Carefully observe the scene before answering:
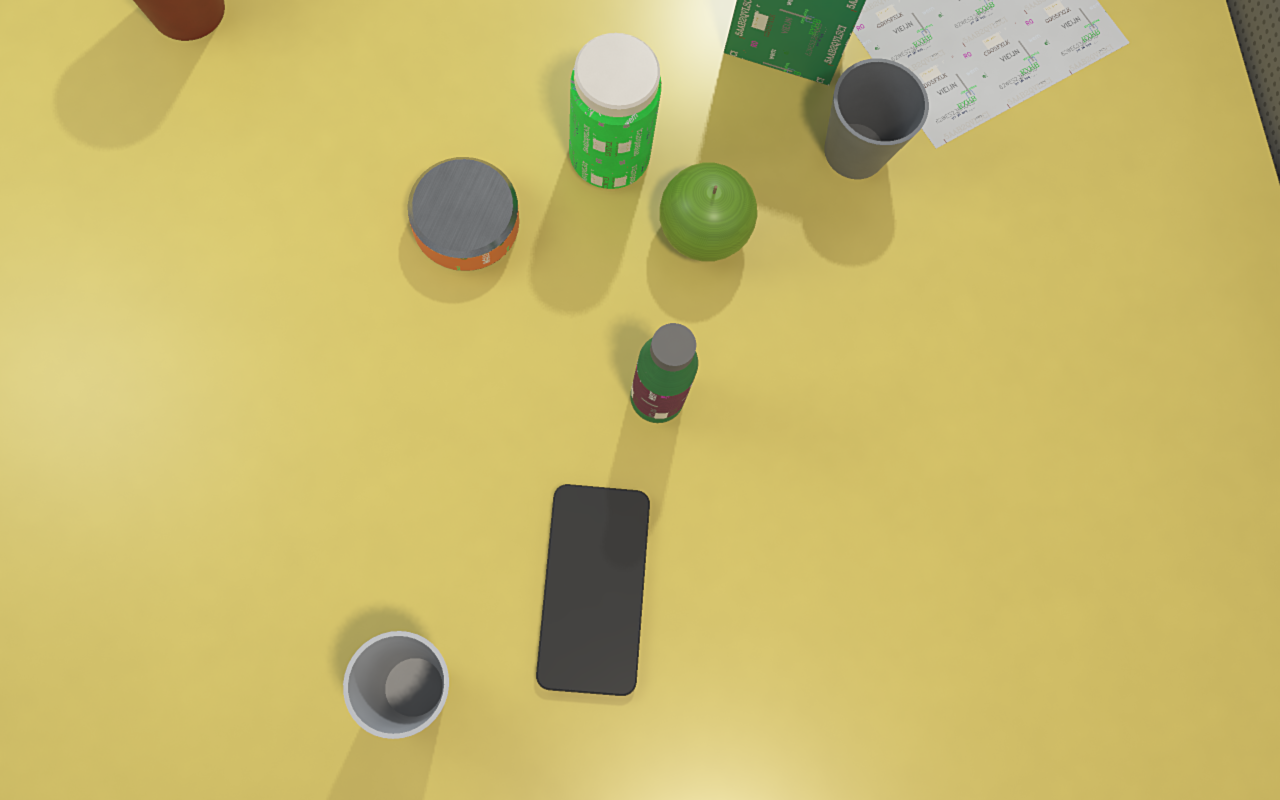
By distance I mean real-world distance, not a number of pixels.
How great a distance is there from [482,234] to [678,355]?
8.32 inches

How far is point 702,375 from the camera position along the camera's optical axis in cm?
90.3

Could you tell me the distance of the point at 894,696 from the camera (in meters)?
0.849

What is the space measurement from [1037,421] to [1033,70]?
313 millimetres

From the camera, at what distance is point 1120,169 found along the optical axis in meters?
0.976

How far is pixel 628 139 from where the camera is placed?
856mm

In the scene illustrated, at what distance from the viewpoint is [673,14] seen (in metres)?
0.985

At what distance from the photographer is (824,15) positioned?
0.891 meters

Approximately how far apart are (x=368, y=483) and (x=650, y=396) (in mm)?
224

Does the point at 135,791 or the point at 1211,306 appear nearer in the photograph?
the point at 135,791

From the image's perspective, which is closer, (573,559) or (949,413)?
(573,559)

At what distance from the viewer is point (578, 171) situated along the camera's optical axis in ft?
3.046

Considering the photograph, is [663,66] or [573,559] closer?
[573,559]

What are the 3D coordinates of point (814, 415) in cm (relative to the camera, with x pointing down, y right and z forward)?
(1.2, 13.6, 90.1)

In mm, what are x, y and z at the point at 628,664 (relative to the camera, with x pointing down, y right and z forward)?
(191, -8, 834)

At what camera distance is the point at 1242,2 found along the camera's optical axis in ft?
3.332

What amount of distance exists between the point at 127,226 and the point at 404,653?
40.4 centimetres
